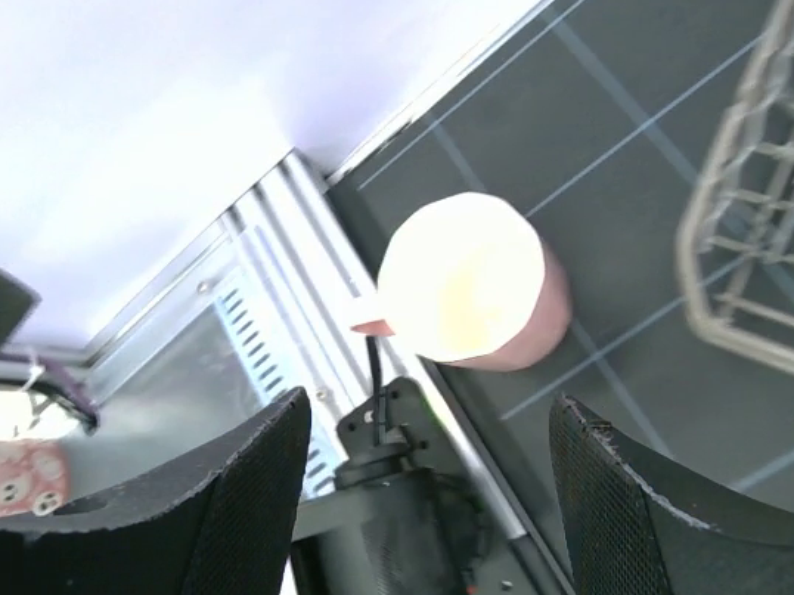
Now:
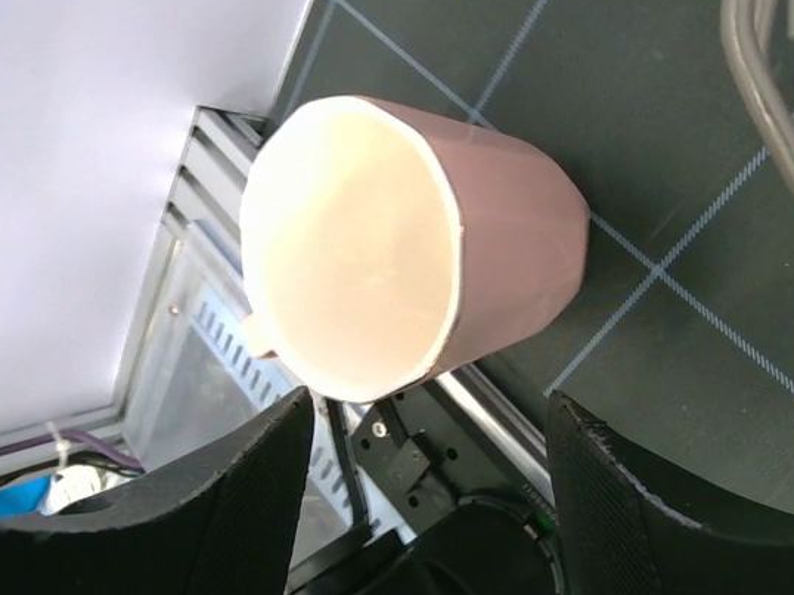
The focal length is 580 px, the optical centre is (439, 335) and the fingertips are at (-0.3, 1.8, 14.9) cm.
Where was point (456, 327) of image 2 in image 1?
[516, 336]
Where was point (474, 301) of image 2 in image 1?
[531, 325]
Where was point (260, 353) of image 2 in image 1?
[355, 325]
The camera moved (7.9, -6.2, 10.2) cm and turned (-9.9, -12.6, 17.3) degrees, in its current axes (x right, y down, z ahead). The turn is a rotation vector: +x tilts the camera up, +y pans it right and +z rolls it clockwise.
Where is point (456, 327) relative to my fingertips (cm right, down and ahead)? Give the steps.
Match in image 1: (516, 336)
Lens distortion: small
With the camera's turn undone = (516, 336) rotated by (9.9, 12.6, -17.3) degrees = (634, 188)
Parallax in x = 634 - 456 = 178 px
Pixels from centre = 634 - 439 = 195 px
Depth = (focal length · move right - pixels from centre · move ahead) / parallax = (580 · 7.9 - 195 · 10.2) / 178 = (4582 - 1989) / 178 = 2593 / 178 = 14.6 cm
Right of the camera = (x - centre x) · depth / focal length = (456 - 439) · 14.6 / 580 = 0.4 cm
Down from the camera = (y - centre y) · depth / focal length = (327 - 335) · 14.6 / 580 = -0.2 cm
From the fingertips = (right, down, depth) - fingertips = (0.4, -0.2, 14.6) - (-0.3, 1.8, 14.9) = (0.7, -2.0, -0.3) cm
Between the fingers? maybe
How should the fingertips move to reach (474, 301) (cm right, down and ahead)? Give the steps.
Match in image 1: (531, 325)
Lens distortion: small
With the camera's turn undone = (531, 325) rotated by (9.9, 12.6, -17.3) degrees = (647, 171)
Parallax in x = 647 - 474 = 173 px
Pixels from centre = 647 - 439 = 208 px
Depth = (focal length · move right - pixels from centre · move ahead) / parallax = (580 · 7.9 - 208 · 10.2) / 173 = (4582 - 2121.6) / 173 = 2460.4 / 173 = 14.2 cm
Right of the camera = (x - centre x) · depth / focal length = (474 - 439) · 14.2 / 580 = 0.9 cm
Down from the camera = (y - centre y) · depth / focal length = (301 - 335) · 14.2 / 580 = -0.8 cm
From the fingertips = (right, down, depth) - fingertips = (0.9, -0.8, 14.2) - (-0.3, 1.8, 14.9) = (1.2, -2.6, -0.7) cm
Between the fingers? no
